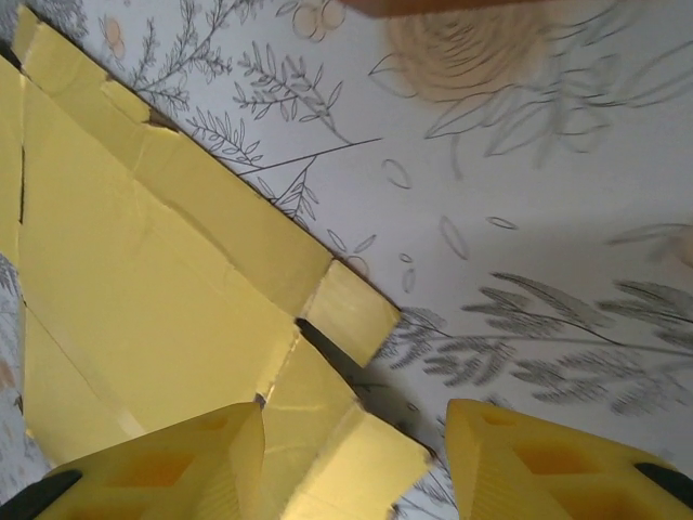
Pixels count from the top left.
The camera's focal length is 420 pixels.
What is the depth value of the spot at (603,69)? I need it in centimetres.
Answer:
9 centimetres
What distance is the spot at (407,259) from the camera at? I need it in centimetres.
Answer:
13 centimetres
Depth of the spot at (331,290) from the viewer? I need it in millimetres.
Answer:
143 millimetres
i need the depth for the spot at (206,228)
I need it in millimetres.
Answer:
166 millimetres
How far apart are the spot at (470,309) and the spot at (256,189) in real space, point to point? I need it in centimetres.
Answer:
9 centimetres
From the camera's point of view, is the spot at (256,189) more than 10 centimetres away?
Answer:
yes
